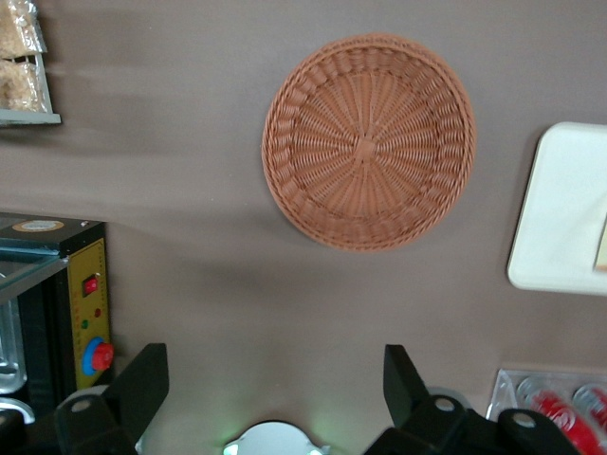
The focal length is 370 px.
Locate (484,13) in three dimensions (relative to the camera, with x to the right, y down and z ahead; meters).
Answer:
(0.249, -0.306, 0.510)

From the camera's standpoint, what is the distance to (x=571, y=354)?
65.9cm

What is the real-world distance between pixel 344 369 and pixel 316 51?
0.520 meters

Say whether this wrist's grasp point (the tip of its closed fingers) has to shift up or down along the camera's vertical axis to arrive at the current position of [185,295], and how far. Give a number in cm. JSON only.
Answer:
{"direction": "down", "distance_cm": 5.4}

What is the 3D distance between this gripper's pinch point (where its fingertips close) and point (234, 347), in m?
0.520

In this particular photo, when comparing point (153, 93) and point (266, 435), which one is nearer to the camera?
point (153, 93)

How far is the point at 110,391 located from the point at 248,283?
0.505 meters

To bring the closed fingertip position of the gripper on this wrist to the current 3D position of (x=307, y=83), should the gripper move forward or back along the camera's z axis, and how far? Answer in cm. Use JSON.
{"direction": "forward", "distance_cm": 34.0}

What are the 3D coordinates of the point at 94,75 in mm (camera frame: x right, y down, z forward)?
(-306, -227, 527)

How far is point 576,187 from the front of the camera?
575 mm

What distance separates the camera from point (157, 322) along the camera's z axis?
634 millimetres

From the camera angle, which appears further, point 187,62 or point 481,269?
point 481,269

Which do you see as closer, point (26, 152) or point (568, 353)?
point (26, 152)

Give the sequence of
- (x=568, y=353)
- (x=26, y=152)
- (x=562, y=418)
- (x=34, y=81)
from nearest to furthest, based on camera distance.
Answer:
(x=34, y=81) → (x=26, y=152) → (x=562, y=418) → (x=568, y=353)

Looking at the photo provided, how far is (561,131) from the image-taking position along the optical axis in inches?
21.73

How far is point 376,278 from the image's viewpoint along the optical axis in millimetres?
615

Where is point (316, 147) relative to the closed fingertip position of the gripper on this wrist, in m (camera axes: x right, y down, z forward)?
(0.027, -0.179, 0.382)

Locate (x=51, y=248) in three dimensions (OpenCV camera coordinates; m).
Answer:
(-0.327, 0.021, 0.469)

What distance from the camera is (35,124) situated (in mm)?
545

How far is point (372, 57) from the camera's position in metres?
0.491

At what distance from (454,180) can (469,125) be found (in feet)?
0.251

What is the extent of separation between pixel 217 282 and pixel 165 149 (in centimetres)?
22.8

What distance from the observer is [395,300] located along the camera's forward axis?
2.058ft

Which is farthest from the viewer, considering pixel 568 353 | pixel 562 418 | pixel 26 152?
pixel 568 353

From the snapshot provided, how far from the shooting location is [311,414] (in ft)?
2.258

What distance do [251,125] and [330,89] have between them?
0.126 metres

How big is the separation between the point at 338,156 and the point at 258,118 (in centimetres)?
13.1
